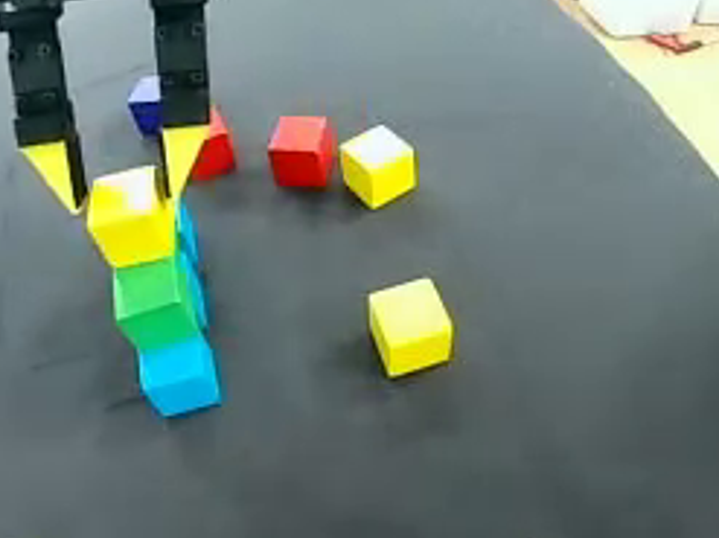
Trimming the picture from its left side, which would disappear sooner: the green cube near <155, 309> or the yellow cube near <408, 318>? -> The green cube
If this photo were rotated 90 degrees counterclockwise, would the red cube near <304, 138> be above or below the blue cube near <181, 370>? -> Above
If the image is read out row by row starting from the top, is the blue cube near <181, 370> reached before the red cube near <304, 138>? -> No
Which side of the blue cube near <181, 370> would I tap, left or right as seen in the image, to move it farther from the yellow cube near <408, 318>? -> Right
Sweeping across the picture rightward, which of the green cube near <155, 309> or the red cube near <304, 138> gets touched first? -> The green cube
